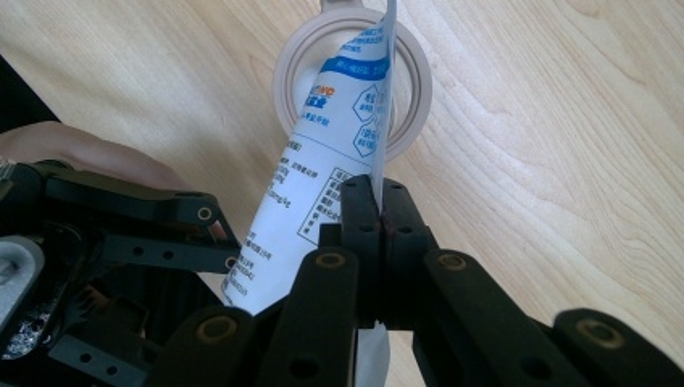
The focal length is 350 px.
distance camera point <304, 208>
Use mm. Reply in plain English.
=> Point <304, 208> sits 129 millimetres from the camera.
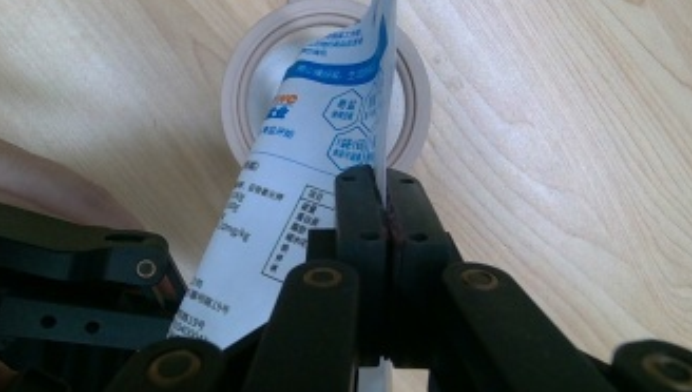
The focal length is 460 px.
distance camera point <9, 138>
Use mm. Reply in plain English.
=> Point <9, 138> sits 246 millimetres from the camera.
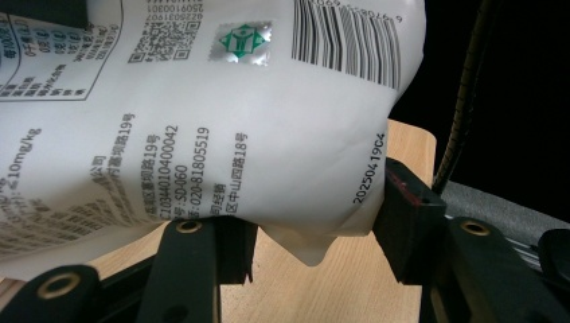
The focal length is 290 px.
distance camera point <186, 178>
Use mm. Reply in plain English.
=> Point <186, 178> sits 69 millimetres from the camera.
